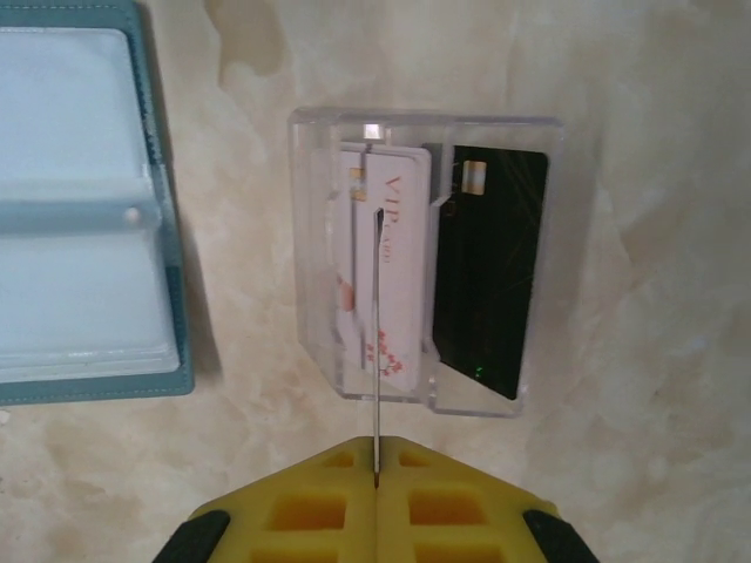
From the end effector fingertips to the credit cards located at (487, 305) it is 3 inches.
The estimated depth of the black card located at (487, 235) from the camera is 6 inches.
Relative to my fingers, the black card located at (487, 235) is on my right.
